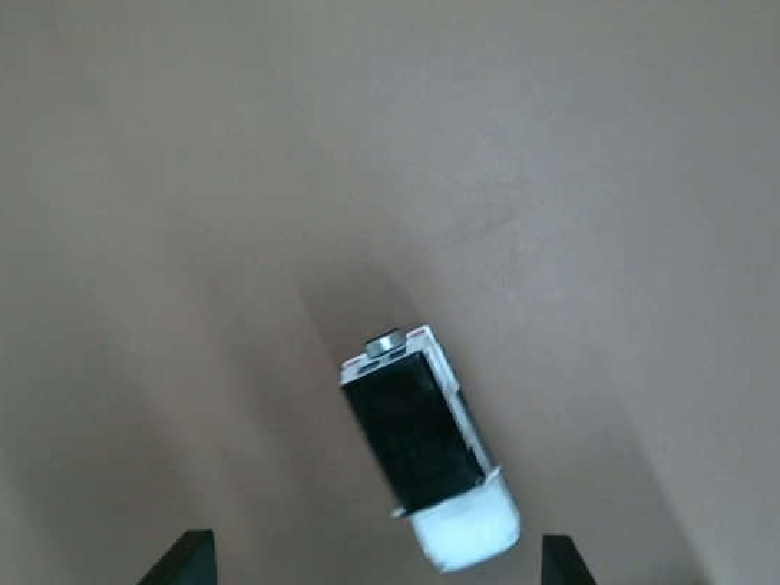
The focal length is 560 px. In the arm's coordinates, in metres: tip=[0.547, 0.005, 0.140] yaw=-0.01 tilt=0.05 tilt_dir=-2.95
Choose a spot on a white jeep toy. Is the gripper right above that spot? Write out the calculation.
White jeep toy: pixel (426, 449)
Spot straight below the gripper: (404, 452)
Gap right in the image: about 0.011 m
Gap up in the image: about 0.001 m
Image right, in the arm's axes = (cos(yaw), sin(yaw)) = (cos(-0.01), sin(-0.01)) = (1.000, -0.010)
Image up, in the arm's axes = (-sin(yaw), cos(yaw)) = (0.010, 1.000)
Move = gap right * image right + gap up * image up = 0.011 * (1.000, -0.010) + 0.001 * (0.010, 1.000) = (0.011, 0.001) m
New position = tip + move = (0.547, 0.005) + (0.011, 0.001) = (0.558, 0.006) m
Distance to move = sqrt(0.011^2 + 0.001^2) = 0.011 m
Lined up (within 0.02 m)? 0.011 < 0.02, so yes
